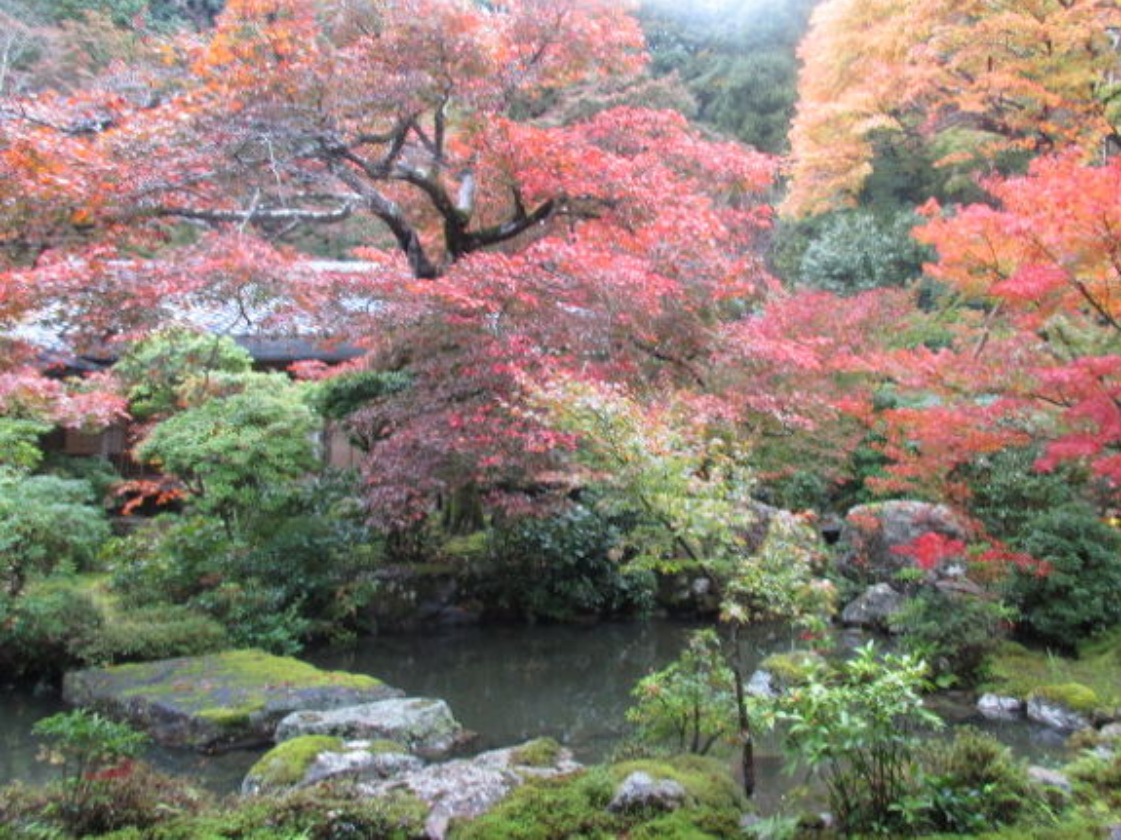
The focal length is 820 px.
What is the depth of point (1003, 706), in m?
6.020
